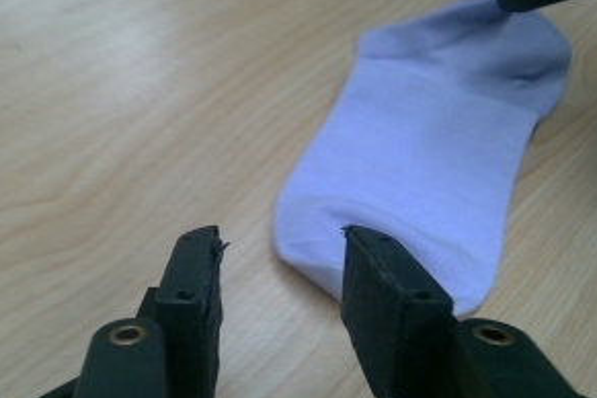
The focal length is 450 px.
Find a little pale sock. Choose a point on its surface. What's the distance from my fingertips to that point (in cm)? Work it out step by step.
Where the fingertips would meet: at (274, 267), depth ≈ 11.4 cm
Little pale sock: at (407, 169), depth ≈ 18.2 cm
Forward = object depth - fingertip depth = 18.2 - 11.4 = 6.8 cm
Right of the fingertips ≈ 6.0 cm
Down from the fingertips ≈ -3.6 cm
Straight-line distance = √(forward² + right² + down²) = √(6.8² + 6.0² + (-3.6)²) = 9.8 cm
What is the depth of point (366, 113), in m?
0.198
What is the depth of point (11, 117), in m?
0.197
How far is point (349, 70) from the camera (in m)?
0.219
